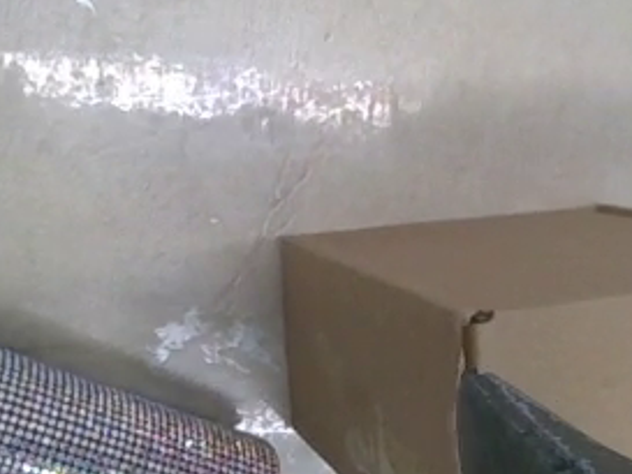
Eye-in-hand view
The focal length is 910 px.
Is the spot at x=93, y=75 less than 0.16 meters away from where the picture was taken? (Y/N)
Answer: N
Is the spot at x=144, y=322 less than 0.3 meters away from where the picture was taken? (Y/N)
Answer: Y
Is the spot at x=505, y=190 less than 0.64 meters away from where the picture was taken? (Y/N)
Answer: Y
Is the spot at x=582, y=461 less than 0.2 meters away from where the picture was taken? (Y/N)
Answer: Y
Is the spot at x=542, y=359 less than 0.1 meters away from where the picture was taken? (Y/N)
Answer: N
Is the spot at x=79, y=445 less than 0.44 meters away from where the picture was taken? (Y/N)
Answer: Y
